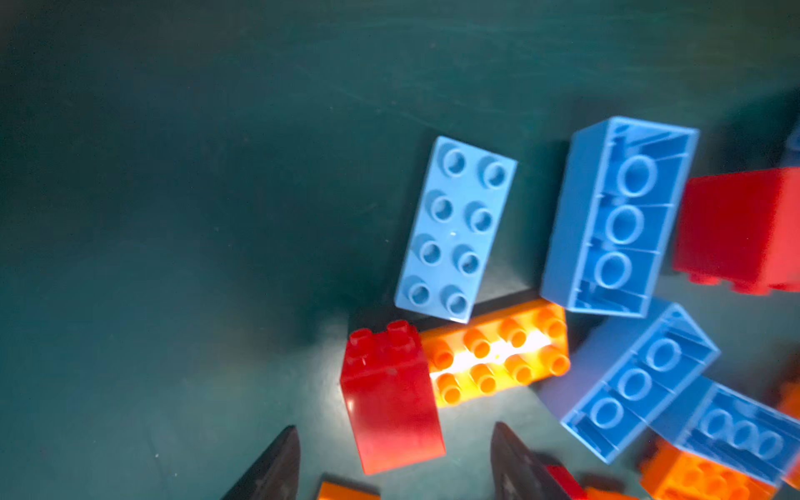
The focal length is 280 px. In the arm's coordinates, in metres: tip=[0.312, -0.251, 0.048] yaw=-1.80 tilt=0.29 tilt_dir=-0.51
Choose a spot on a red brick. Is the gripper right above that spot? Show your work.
Red brick: pixel (390, 403)
Going straight down, the gripper lands at: (394, 417)
Gap right in the image ≈ -0.001 m
Gap up in the image ≈ 0.005 m
Image right, in the arm's axes = (cos(yaw), sin(yaw)) = (cos(-1.80), sin(-1.80)) = (-0.227, -0.974)
Image up, in the arm's axes = (-sin(yaw), cos(yaw)) = (0.974, -0.227)
Move = gap right × image right + gap up × image up = -0.001 × (-0.227, -0.974) + 0.005 × (0.974, -0.227) = (0.005, 0.000) m
New position = tip + move = (0.312, -0.251) + (0.005, 0.000) = (0.317, -0.251) m
Length of the move = √(0.005² + 0.000²) = 0.005 m
Lined up (within 0.02 m)? 0.005 < 0.02, so yes
